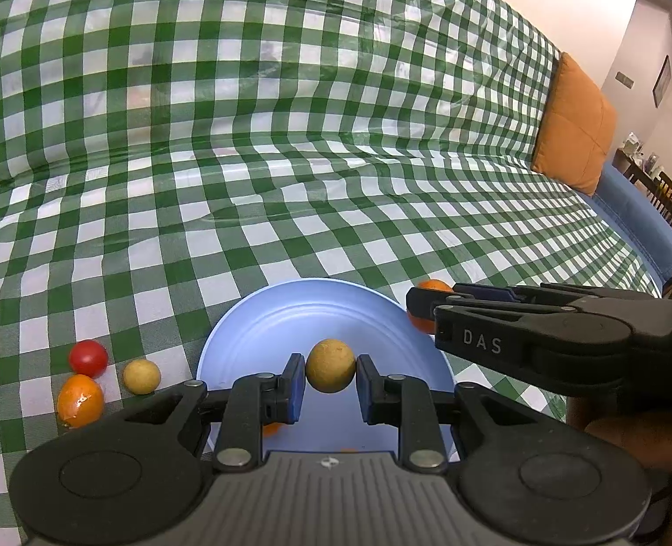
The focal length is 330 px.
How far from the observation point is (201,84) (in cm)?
36.4

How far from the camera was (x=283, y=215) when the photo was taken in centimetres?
37.1

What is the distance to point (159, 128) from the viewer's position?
0.368 metres

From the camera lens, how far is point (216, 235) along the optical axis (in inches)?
12.65

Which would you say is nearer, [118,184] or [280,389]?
[280,389]

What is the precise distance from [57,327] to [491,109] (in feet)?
2.916

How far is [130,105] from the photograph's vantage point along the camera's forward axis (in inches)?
12.79

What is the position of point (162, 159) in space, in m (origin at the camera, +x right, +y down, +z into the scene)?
(-0.233, -0.155, 0.376)

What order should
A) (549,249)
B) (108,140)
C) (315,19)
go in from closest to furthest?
(108,140), (315,19), (549,249)

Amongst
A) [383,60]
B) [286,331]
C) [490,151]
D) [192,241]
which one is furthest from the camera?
[490,151]

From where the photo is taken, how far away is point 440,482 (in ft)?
0.164

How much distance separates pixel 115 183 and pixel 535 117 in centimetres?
105.9

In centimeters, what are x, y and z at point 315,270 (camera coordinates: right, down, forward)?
(-2.1, -0.3, 32.7)

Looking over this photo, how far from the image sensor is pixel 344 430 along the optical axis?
22.2cm

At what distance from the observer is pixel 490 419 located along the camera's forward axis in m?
0.070

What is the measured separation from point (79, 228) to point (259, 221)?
0.212m

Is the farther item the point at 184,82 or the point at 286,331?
the point at 184,82

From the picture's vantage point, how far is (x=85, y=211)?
288 mm

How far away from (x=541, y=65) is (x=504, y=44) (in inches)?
9.01

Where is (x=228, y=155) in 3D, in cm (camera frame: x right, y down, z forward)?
(-14.9, -16.6, 41.9)

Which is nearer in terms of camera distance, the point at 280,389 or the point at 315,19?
the point at 280,389

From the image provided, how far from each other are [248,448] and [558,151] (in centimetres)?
115.8

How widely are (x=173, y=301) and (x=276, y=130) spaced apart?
0.337 meters
